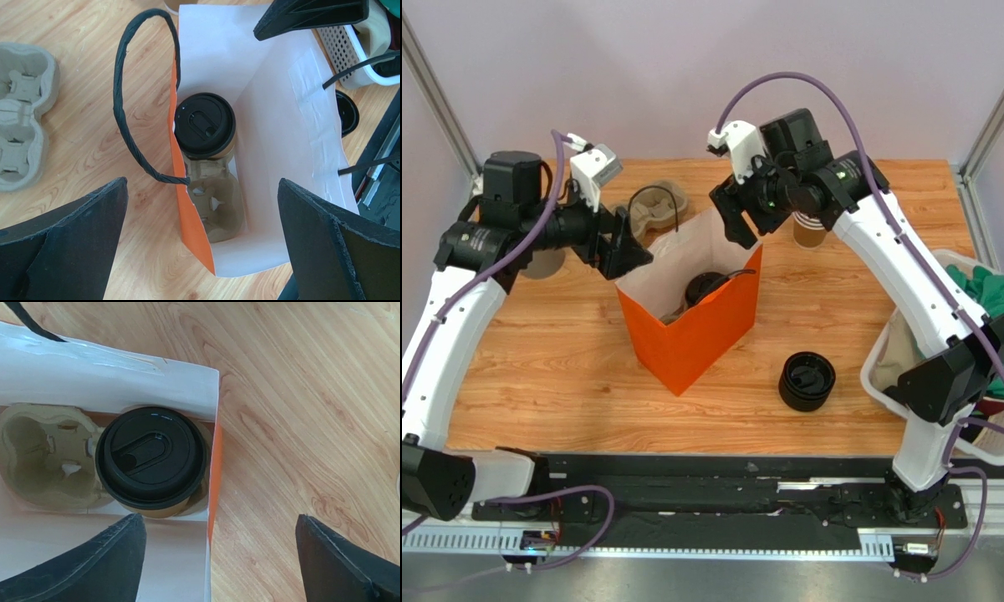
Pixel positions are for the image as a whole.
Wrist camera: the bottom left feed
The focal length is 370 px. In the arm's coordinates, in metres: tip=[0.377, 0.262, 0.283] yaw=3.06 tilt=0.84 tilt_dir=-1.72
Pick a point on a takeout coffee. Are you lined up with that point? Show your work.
Takeout coffee: at (154, 457)
Spot straight below the gripper: (208, 484)
Gap right in the image ≈ -0.044 m
Gap up in the image ≈ 0.028 m
Image right, in the arm's axes = (cos(yaw), sin(yaw)) = (cos(3.06), sin(3.06)) = (-0.997, 0.082)
Image up, in the arm's axes = (-sin(yaw), cos(yaw)) = (-0.082, -0.997)
Move = gap right × image right + gap up × image up = -0.044 × (-0.997, 0.082) + 0.028 × (-0.082, -0.997) = (0.042, -0.032) m
Goal = tip + move = (0.377, 0.262) + (0.042, -0.032) = (0.419, 0.230) m
Length of the move = √(0.042² + (-0.032)²) = 0.053 m
Lined up (within 0.02 m)? 0.053 ≥ 0.02, so no
